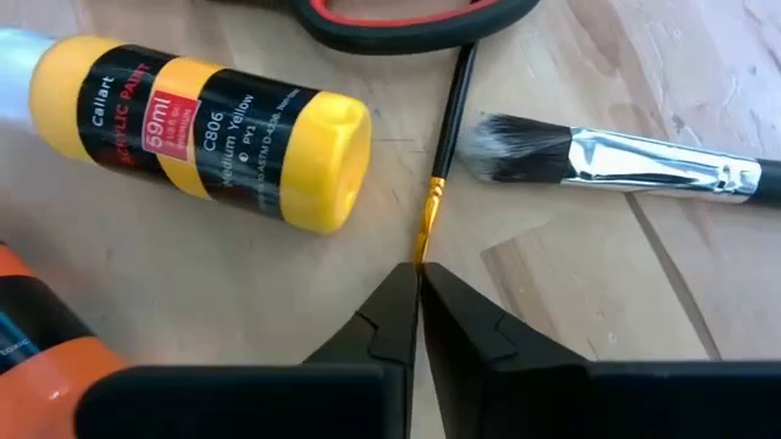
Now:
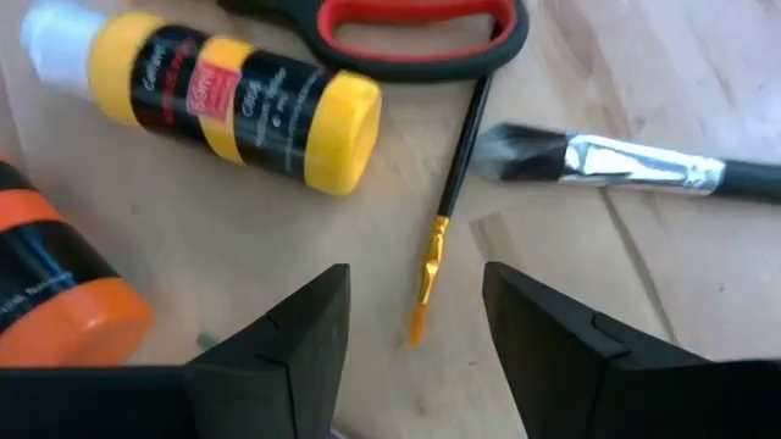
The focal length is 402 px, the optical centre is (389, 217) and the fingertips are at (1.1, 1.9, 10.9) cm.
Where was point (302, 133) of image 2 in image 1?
[274, 167]
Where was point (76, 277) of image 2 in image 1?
[40, 343]
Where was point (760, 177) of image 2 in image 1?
out of view
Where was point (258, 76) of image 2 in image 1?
[219, 103]
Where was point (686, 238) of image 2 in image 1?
[740, 258]
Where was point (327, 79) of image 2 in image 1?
[301, 102]
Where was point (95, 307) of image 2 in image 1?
[61, 376]
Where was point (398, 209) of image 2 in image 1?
[397, 240]
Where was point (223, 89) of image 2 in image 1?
[181, 121]
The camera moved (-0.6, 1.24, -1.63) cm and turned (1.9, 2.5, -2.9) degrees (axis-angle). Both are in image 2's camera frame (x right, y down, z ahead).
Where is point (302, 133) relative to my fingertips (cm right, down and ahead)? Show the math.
Match in image 1: (274, 167)
Lens distortion: small
Corrected for the turn = (274, 167) rotated by (-1.9, -2.5, 2.9) degrees = (258, 174)
Shift in x = 258 - 302 = -44 px
Pixels from centre = 258 - 389 = -131 px
Depth = (focal length · move right - pixels from centre · move ahead) / shift = (402 · (-0.6) - (-131) · (-1.63)) / (-44) = (-241.2 - 213.53) / (-44) = -454.73 / (-44) = 10.3 cm
Right of the camera = (x - centre x) · depth / focal length = (302 - 389) · 10.3 / 402 = -2.2 cm
Down from the camera = (y - centre y) · depth / focal length = (133 - 217) · 10.3 / 402 = -2.2 cm
Offset = (right, down, depth) - fingertips = (-2.2, -2.2, 10.3) - (1.1, 1.9, 10.9) = (-3.3, -4.1, -0.6) cm
Between the fingers? no
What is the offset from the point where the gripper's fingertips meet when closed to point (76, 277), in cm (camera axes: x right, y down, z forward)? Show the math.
Match in image 1: (40, 343)
Lens distortion: small
Corrected for the turn = (40, 343) rotated by (-1.9, -2.5, 2.9) degrees = (-3, 344)
Shift in x = -3 - 76 = -79 px
Pixels from centre = -3 - 389 = -392 px
Depth = (focal length · move right - pixels from centre · move ahead) / shift = (402 · (-0.6) - (-392) · (-1.63)) / (-79) = (-241.2 - 638.96) / (-79) = -880.16 / (-79) = 11.1 cm
Right of the camera ≈ -8.8 cm
Down from the camera ≈ 1.7 cm
Offset = (right, down, depth) - fingertips = (-8.8, 1.7, 11.1) - (1.1, 1.9, 10.9) = (-9.9, -0.2, 0.2) cm
Between the fingers? no
